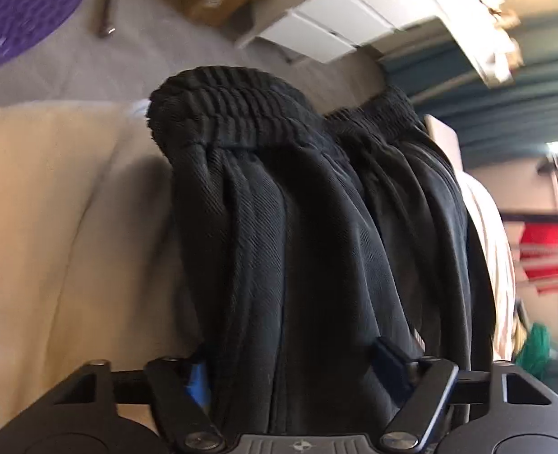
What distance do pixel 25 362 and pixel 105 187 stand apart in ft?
0.293

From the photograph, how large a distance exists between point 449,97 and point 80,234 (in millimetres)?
2034

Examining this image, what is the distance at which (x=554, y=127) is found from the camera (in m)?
1.285

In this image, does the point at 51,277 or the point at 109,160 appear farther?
the point at 109,160

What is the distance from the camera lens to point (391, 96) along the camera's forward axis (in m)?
0.348

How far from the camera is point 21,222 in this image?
0.116m

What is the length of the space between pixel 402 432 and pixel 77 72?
3.225 feet

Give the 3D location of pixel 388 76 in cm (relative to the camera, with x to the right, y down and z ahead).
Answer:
(67.0, -97.4, 191.7)

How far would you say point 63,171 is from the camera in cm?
13.5

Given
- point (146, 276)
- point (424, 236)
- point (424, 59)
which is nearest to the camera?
point (146, 276)

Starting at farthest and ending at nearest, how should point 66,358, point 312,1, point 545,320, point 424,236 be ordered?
point 545,320, point 312,1, point 424,236, point 66,358

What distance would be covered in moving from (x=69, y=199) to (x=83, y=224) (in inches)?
0.54

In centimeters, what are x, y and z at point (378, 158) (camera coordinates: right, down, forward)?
(8.1, -5.8, 26.7)

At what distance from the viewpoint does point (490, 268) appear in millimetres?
555

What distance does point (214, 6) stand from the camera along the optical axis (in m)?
0.934

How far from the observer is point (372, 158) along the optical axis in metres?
0.264

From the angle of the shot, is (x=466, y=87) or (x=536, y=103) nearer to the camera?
(x=536, y=103)

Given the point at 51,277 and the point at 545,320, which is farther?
the point at 545,320

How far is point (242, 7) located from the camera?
3.566 feet

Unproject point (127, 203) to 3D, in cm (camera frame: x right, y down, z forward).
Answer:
(-7.4, -1.3, 15.4)

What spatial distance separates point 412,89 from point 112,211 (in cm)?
205.0

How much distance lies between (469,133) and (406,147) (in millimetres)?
1688

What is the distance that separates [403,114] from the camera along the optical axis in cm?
34.9
